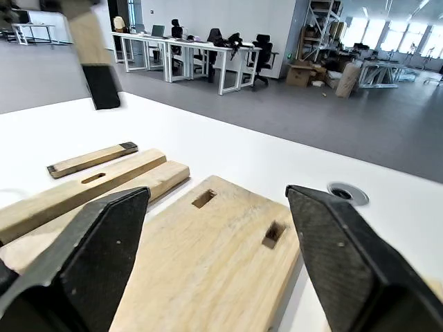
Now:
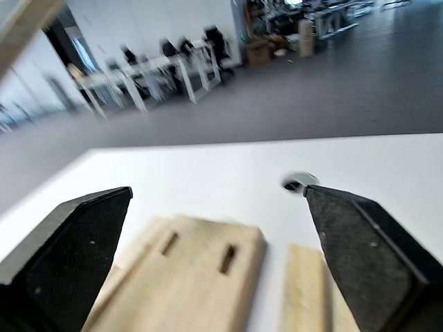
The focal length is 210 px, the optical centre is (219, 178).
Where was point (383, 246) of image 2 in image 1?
on the gripper
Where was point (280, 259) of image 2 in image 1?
hidden
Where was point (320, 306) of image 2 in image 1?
hidden
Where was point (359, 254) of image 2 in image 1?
on the gripper
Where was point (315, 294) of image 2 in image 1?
hidden
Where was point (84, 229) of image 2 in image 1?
on the gripper
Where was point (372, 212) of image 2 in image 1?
on the gripper
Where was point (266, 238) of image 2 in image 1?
hidden
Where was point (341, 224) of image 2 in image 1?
on the gripper
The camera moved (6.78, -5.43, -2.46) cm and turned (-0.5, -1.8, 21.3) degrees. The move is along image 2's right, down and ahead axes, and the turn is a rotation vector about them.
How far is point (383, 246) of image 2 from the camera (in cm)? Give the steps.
In image 1: it moves with the camera, so can't triangulate
Depth: about 5.5 cm
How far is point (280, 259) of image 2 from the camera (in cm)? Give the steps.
In image 1: hidden, so can't triangulate
Depth: about 23.9 cm
